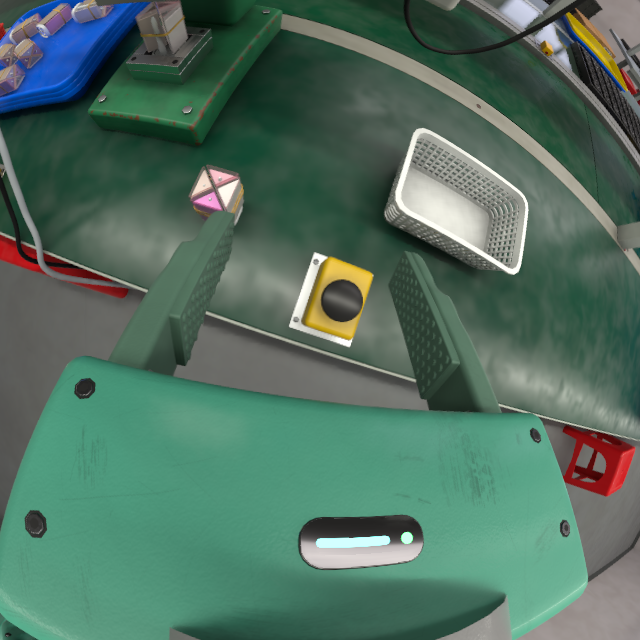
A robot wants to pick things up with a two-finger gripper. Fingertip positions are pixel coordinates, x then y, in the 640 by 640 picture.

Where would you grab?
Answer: [[373, 179], [408, 190]]

